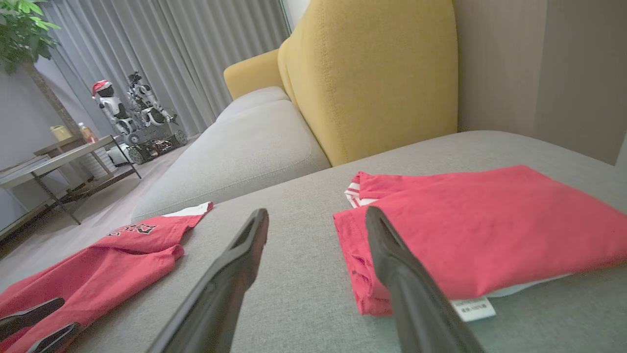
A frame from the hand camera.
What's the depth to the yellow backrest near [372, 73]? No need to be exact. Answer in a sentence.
From where the picture was taken, the yellow backrest near [372, 73] is about 48cm away.
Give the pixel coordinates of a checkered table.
There isn't a checkered table in this view.
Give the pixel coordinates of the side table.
[60, 159]
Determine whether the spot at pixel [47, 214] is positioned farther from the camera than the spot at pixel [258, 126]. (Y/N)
Y
